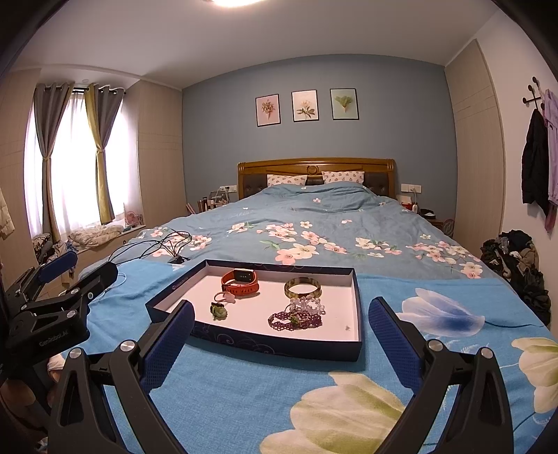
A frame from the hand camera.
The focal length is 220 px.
### Where in the image can you see a shallow dark-blue box?
(279,343)

### Which is farther away in this picture, the point at (105,235) or the point at (391,219)?
point at (105,235)

### Distance from the point at (175,136) to the point at (303,137)? Give it in m. Digits only.
1.78

